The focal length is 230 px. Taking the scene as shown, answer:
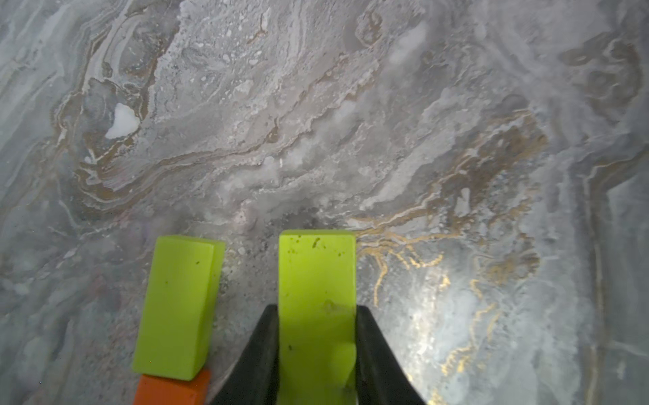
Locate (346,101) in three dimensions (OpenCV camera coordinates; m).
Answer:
(0.016, -0.049, 0.131)

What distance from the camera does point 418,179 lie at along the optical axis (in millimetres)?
127

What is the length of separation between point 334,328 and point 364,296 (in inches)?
1.75

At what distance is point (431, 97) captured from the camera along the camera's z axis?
13.1 centimetres

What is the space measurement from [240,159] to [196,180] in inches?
1.05

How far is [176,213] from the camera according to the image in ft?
0.412

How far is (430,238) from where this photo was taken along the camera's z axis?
125mm

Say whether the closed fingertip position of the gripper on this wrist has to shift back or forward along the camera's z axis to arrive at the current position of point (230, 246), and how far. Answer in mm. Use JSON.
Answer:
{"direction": "forward", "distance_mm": 28}

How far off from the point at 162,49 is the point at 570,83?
24.1 cm

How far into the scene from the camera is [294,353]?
0.267 ft

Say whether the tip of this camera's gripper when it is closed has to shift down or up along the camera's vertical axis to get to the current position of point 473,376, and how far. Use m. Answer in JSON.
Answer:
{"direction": "down", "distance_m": 0.040}

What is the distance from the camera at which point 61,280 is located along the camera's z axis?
0.404 feet

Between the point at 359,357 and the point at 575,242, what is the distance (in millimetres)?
137

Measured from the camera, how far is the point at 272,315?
86 mm

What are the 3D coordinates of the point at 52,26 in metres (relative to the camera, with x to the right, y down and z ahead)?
(-0.162, -0.093, 0.137)

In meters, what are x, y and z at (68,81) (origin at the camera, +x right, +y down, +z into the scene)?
(-0.148, -0.061, 0.133)

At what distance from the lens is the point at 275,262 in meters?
0.122

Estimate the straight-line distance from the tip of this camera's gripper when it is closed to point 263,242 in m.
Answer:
0.049

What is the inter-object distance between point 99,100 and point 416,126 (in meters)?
0.185

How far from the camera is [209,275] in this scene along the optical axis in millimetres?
109

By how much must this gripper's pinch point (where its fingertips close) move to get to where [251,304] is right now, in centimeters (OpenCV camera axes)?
(-3.6, 0.5, 2.5)

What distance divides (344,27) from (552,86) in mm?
126
